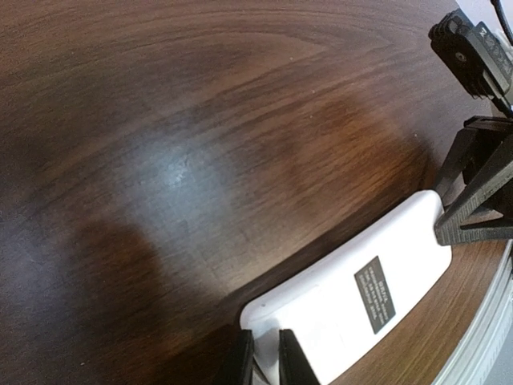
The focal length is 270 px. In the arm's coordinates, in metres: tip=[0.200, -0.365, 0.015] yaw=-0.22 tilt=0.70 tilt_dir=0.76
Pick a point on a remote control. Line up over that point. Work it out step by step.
Remote control: pixel (353, 296)
Where the gripper would land: (266, 340)
Error right in the image: about 0.039 m
Error up in the image: about 0.013 m
Image right, in the arm's axes = (cos(yaw), sin(yaw)) = (cos(-0.22), sin(-0.22)) = (0.976, -0.218)
Image up, in the arm's axes = (-sin(yaw), cos(yaw)) = (0.218, 0.976)
Move = error right * image right + error up * image up = 0.039 * (0.976, -0.218) + 0.013 * (0.218, 0.976) = (0.041, 0.004) m
Goal = tip + move = (0.200, -0.365) + (0.041, 0.004) = (0.241, -0.361) m
Length of the move = sqrt(0.041^2 + 0.004^2) = 0.041 m
Lined up before moving (within 0.02 m)? 0.041 >= 0.02, so no
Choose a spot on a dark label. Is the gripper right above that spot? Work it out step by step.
Dark label: pixel (376, 293)
Where the gripper would land: (266, 340)
Error right in the image: about 0.053 m
Error up in the image: about 0.013 m
Image right, in the arm's axes = (cos(yaw), sin(yaw)) = (cos(-0.22), sin(-0.22)) = (0.976, -0.218)
Image up, in the arm's axes = (-sin(yaw), cos(yaw)) = (0.218, 0.976)
Move = error right * image right + error up * image up = 0.053 * (0.976, -0.218) + 0.013 * (0.218, 0.976) = (0.055, 0.001) m
Goal = tip + move = (0.200, -0.365) + (0.055, 0.001) = (0.255, -0.364) m
Length of the move = sqrt(0.055^2 + 0.001^2) = 0.055 m
Lined up (within 0.02 m)? 0.055 >= 0.02, so no
